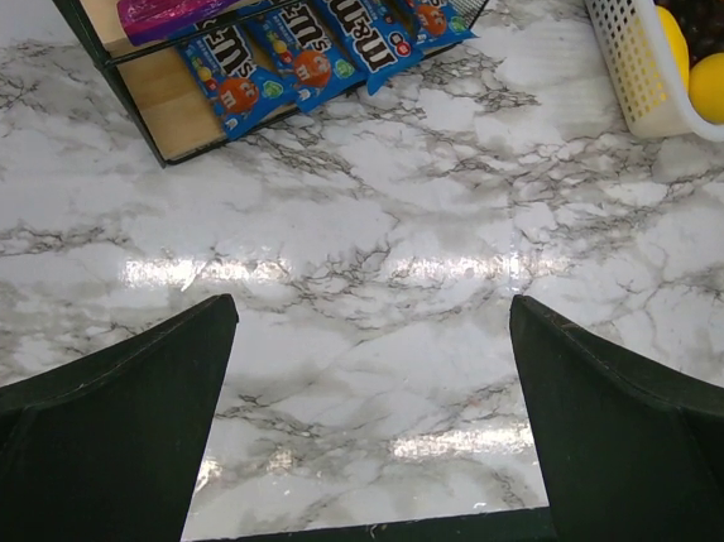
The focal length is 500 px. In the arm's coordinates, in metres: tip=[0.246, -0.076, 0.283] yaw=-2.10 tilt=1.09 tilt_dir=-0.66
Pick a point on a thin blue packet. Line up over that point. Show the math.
Thin blue packet: at (367, 27)
Going straight down, the gripper lands at: (304, 331)
Error right in the image ~ 0.042 m
Error up in the image ~ 0.257 m
Image right, in the arm's axes = (cos(yaw), sin(yaw)) = (cos(-2.10), sin(-2.10)) = (-0.505, -0.863)
Image up, in the arm's axes = (-sin(yaw), cos(yaw)) = (0.863, -0.505)
Move = error right * image right + error up * image up = 0.042 * (-0.505, -0.863) + 0.257 * (0.863, -0.505) = (0.201, -0.166) m
Target = tip + move = (0.246, -0.076) + (0.201, -0.166) = (0.447, -0.242) m
Length of the move = sqrt(0.201**2 + (-0.166)**2) = 0.261 m
Lined up already (within 0.02 m)? 0.261 >= 0.02, so no
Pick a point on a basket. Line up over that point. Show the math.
Basket: at (656, 105)
Going straight down, the gripper lands at: (304, 331)
Error right in the image ~ 0.305 m
Error up in the image ~ 0.203 m
Image right, in the arm's axes = (cos(yaw), sin(yaw)) = (cos(-2.10), sin(-2.10)) = (-0.505, -0.863)
Image up, in the arm's axes = (-sin(yaw), cos(yaw)) = (0.863, -0.505)
Move = error right * image right + error up * image up = 0.305 * (-0.505, -0.863) + 0.203 * (0.863, -0.505) = (0.021, -0.366) m
Target = tip + move = (0.246, -0.076) + (0.021, -0.366) = (0.267, -0.442) m
Length of the move = sqrt(0.021**2 + (-0.366)**2) = 0.367 m
Lined up already (within 0.02 m)? 0.367 >= 0.02, so no
